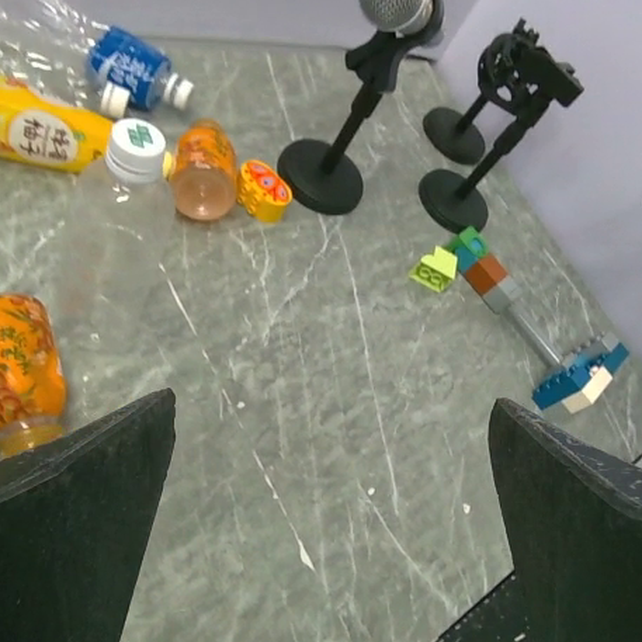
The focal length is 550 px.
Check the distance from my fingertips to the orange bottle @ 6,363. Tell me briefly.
approx 0.306 m

